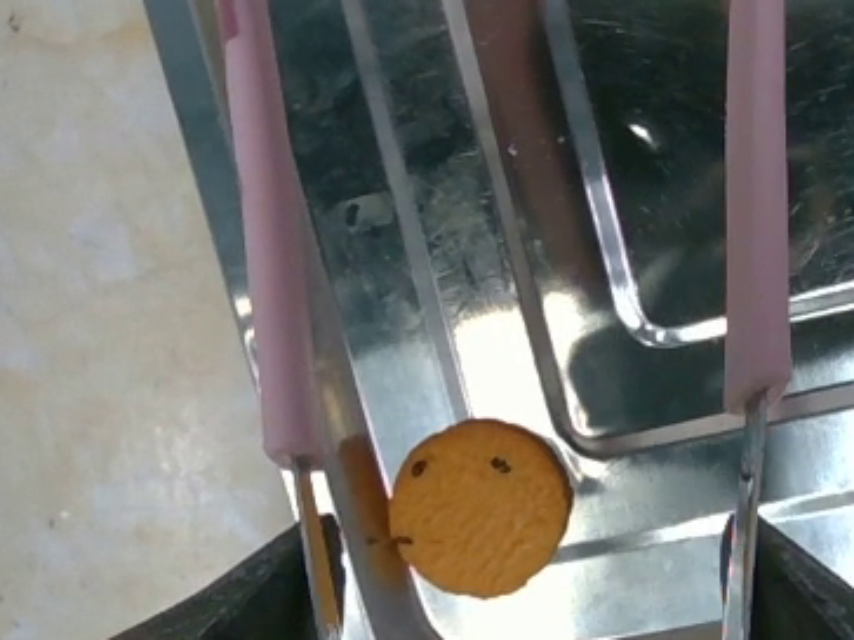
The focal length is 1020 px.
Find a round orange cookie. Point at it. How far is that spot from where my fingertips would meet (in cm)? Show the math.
Where the fingertips would meet: pixel (533, 535), depth ~ 14.9 cm
Round orange cookie: pixel (481, 507), depth ~ 23.6 cm
Ahead = object depth - fingertip depth = 23.6 - 14.9 = 8.7 cm
Right of the fingertips ~ -1.5 cm
Down from the fingertips ~ 0.5 cm
Distance = sqrt(ahead**2 + right**2 + down**2) = sqrt(8.7**2 + (-1.5)**2 + 0.5**2) = 8.8 cm
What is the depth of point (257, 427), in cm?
25.1
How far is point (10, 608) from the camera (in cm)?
27.3
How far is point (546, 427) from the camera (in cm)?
23.7
